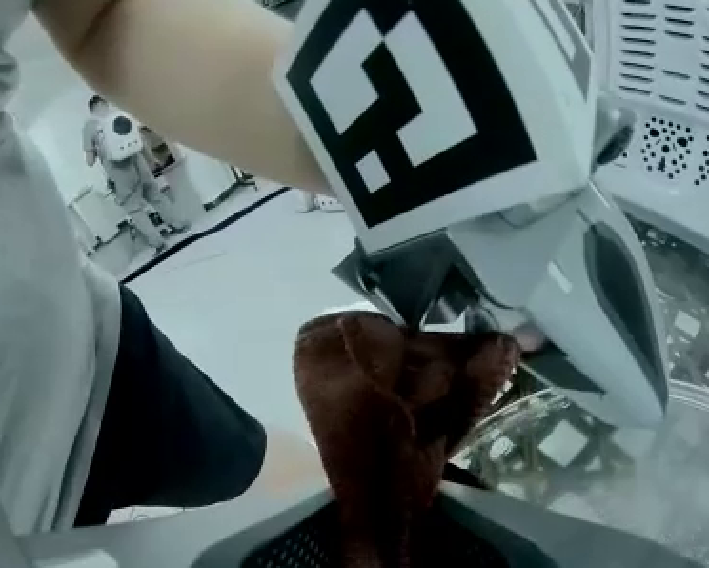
Where in the image can you see the reddish-brown cloth? (382, 429)
What is the direct line distance between the surface at (587, 351) and the surface at (130, 317)? ~0.350 m
From the camera, how far is the surface at (227, 338)? ~1.387 m
